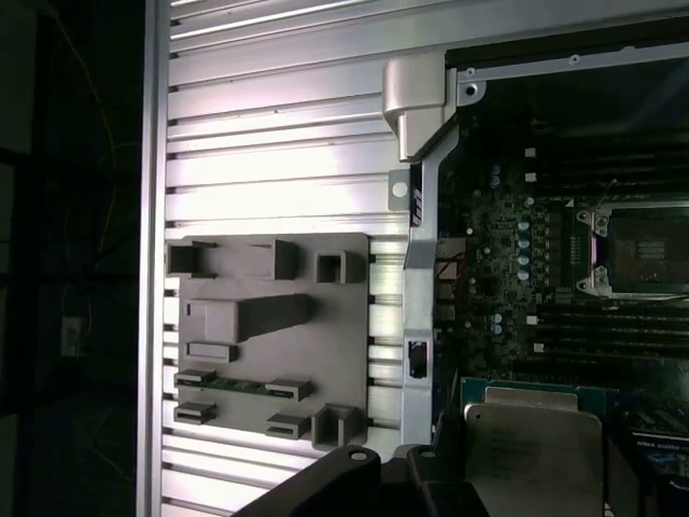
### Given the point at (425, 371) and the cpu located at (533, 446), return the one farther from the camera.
the point at (425, 371)

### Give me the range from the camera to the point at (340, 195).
15.6 inches

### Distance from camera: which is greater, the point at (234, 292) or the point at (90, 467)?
the point at (90, 467)

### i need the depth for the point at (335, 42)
15.8 inches

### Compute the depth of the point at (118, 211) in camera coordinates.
59.0 inches

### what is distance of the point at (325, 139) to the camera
15.9 inches

